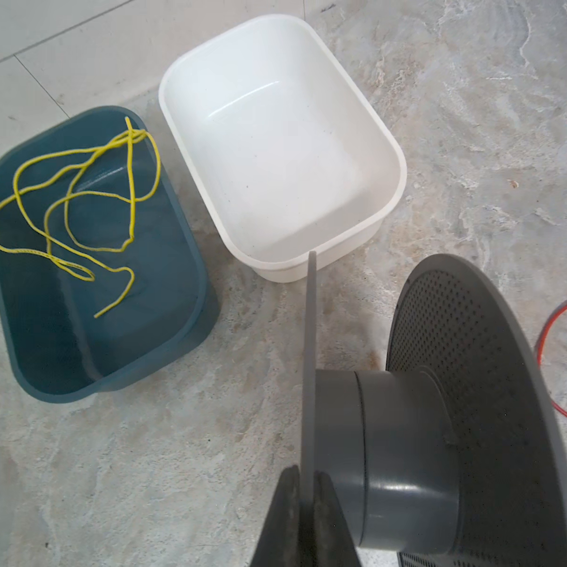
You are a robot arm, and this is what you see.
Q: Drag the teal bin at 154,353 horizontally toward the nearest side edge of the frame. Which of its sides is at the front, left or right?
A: left
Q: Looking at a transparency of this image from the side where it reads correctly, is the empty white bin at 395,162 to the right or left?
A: right
